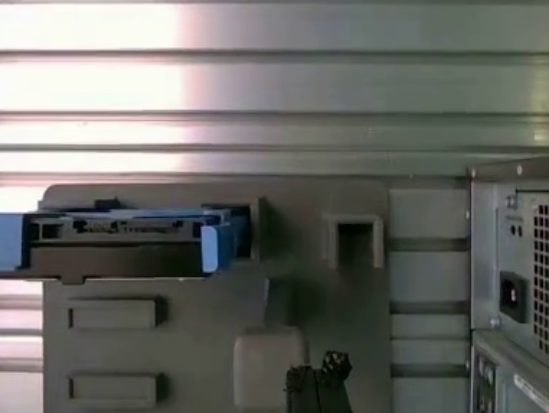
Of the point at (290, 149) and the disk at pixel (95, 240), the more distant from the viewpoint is the point at (290, 149).
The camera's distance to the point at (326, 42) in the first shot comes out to 36 cm.
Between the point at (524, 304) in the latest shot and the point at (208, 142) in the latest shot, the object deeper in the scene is the point at (208, 142) in the latest shot.
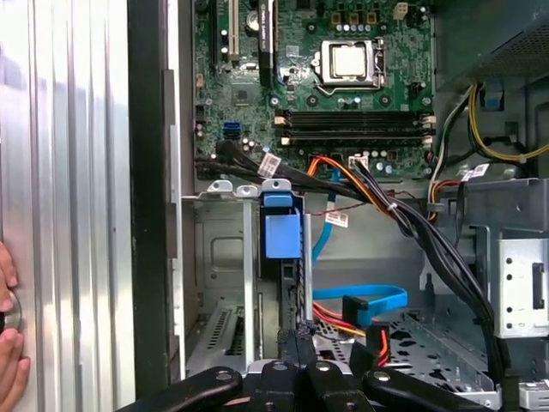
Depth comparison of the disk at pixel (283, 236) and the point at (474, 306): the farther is the point at (474, 306).
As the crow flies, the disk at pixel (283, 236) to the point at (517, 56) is 25 cm.
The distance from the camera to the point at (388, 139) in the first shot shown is 36 cm.
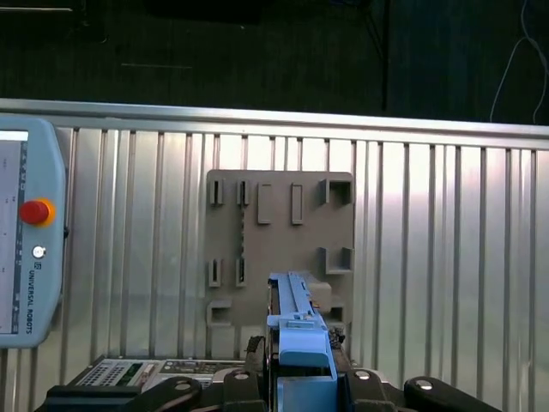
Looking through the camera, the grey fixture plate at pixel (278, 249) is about 48 cm away.
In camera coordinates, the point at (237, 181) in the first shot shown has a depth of 37 cm.
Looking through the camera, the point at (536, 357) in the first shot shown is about 29 cm away.
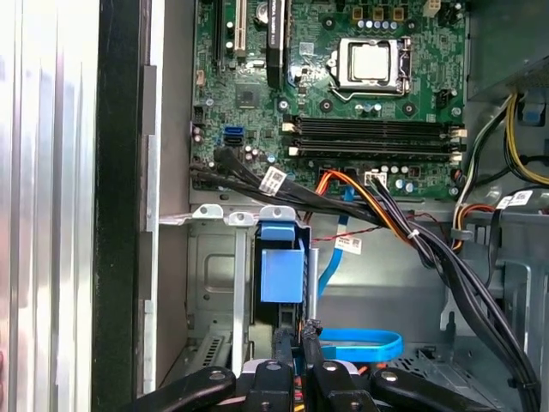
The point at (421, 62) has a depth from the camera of 30 cm.
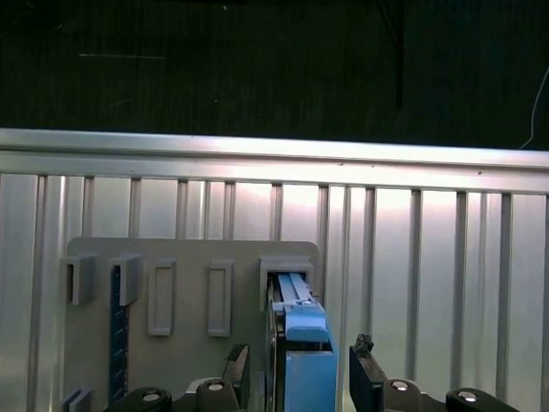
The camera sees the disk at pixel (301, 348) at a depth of 14 cm.
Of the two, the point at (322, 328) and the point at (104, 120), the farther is the point at (104, 120).
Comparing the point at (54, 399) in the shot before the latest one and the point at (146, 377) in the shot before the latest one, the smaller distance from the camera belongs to the point at (146, 377) in the shot before the latest one.
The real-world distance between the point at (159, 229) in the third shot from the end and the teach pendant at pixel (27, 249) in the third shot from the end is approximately 16 cm.
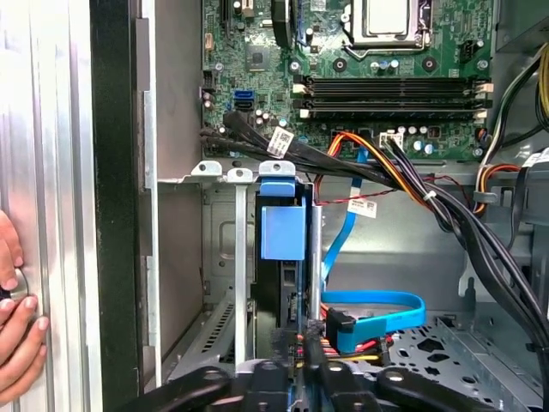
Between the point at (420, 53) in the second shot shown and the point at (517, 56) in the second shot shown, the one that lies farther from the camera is the point at (420, 53) in the second shot shown.
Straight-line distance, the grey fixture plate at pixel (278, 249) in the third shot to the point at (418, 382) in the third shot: 37 cm.
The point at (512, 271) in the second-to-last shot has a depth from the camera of 30 cm.
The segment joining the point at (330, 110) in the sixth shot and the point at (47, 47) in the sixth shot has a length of 28 cm.
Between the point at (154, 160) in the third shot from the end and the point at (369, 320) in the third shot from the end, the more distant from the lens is the point at (369, 320) in the third shot from the end.
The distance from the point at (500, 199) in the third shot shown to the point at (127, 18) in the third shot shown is 138 cm.
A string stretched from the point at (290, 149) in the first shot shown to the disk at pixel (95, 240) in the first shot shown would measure 18 cm.
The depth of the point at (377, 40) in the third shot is 123 cm.
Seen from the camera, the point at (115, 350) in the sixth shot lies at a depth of 16 cm.
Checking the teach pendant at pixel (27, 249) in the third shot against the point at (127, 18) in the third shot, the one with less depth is the teach pendant at pixel (27, 249) in the third shot.
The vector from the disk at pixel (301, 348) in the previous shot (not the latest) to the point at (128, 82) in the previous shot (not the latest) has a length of 116 cm.
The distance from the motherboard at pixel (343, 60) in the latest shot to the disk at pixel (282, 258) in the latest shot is 20 cm.
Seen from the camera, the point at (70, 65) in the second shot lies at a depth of 36 cm.
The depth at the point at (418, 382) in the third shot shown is 11 cm.
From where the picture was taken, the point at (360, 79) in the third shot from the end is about 30 cm away.
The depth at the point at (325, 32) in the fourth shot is 30 cm.
